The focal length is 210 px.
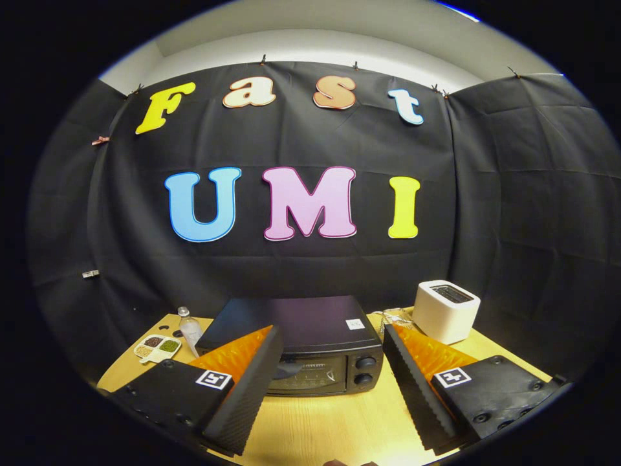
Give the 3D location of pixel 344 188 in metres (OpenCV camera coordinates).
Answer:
(0.131, -0.204, 0.810)

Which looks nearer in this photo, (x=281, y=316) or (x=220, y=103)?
(x=281, y=316)

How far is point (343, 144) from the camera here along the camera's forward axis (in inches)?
31.50

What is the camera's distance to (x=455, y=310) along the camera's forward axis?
15.50 inches

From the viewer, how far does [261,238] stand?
0.782m

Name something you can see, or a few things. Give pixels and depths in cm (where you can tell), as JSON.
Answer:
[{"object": "wooden table", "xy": [325, 428]}, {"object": "small clear bottle", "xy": [190, 328]}, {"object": "black toaster oven", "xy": [306, 342], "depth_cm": 30.4}, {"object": "small white divided dish", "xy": [157, 347]}, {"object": "white pop-up toaster", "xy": [446, 310], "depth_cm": 42.1}]

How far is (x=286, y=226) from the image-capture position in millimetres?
792

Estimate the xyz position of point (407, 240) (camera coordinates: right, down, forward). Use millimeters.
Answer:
(428, 35, 867)

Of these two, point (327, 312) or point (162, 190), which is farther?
point (162, 190)

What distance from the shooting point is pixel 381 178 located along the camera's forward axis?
0.832m

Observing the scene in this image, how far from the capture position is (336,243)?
2.692 ft

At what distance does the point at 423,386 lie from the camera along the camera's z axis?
56 mm

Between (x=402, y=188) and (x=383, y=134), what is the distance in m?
0.301

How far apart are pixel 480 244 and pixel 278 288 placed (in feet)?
3.185

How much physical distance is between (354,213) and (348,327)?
568 millimetres

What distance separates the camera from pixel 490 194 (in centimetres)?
72.1

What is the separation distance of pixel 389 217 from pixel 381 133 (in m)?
0.448

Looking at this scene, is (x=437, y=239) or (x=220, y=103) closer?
(x=220, y=103)
